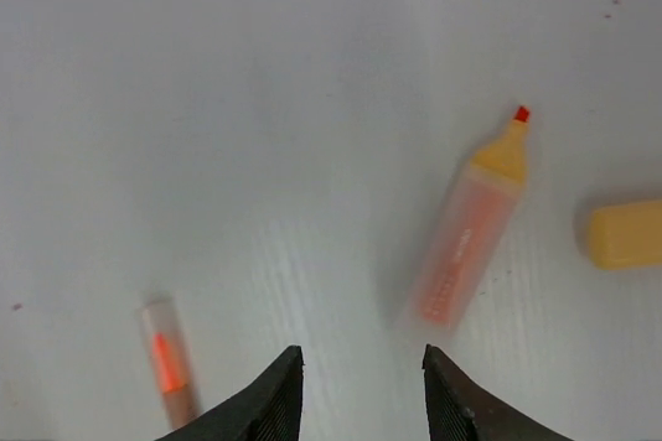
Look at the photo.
1. The orange pen at 487,191: how far in front of the fingers, along the direction the hand points?
6.8 centimeters in the pointing direction.
2. What's the sideways correction so the jaws line up with the orange pen at 487,191?
Around 4.8 centimeters right.
